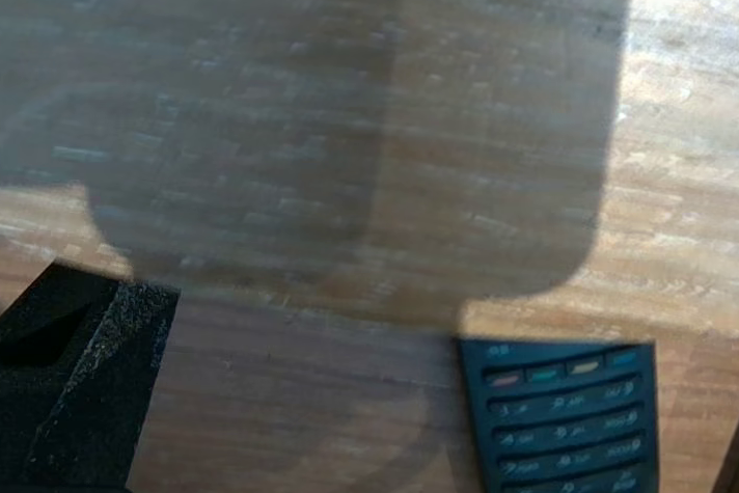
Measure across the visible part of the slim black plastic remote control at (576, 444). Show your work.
True size: about 4.7 cm
Endpoints: (475, 447), (657, 442)
Size in the image = sqrt((657 - 475)^2 + (447 - 442)^2) = 182 px
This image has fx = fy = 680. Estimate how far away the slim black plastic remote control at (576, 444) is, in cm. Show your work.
Distance = focal length * true size / size in the image = 680 * 4.7 / 182 = 17.6 cm
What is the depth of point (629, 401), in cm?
16.9
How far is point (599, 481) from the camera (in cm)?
17.5
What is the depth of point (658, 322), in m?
0.069
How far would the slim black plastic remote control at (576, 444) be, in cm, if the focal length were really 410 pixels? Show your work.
Distance = focal length * true size / size in the image = 410 * 4.7 / 182 = 10.6 cm
